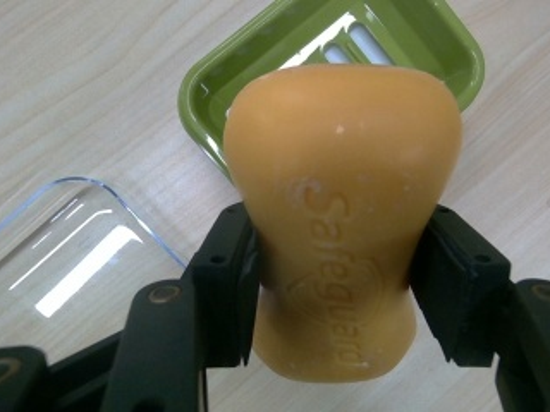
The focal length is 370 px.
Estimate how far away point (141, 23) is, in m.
0.19
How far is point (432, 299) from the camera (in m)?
0.09
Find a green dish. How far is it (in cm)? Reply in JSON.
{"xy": [409, 33], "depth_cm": 19.2}
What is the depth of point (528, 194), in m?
0.22
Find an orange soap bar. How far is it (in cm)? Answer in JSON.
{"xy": [342, 134], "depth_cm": 6.9}
